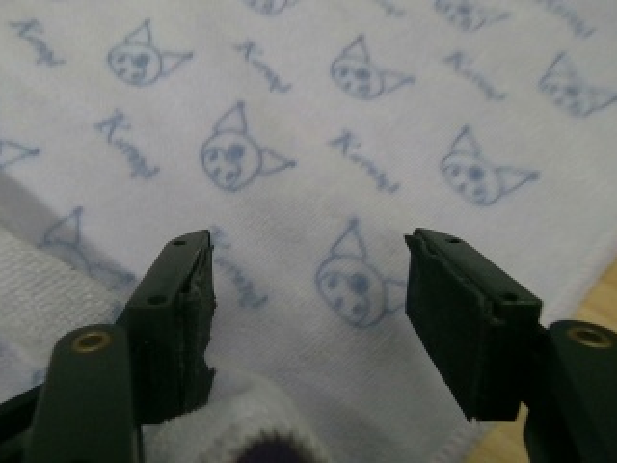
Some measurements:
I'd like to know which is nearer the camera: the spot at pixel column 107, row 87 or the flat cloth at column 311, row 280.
The flat cloth at column 311, row 280, by the look of it.
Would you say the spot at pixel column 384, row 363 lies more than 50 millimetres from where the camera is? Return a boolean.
true
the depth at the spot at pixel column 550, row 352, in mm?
Its depth is about 67 millimetres.
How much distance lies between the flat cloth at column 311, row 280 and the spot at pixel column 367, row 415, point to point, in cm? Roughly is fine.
Close to 4 centimetres.
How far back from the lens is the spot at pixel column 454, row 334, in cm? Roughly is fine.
Its depth is about 8 centimetres.
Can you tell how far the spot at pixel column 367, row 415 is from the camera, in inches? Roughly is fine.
About 4 inches from the camera.
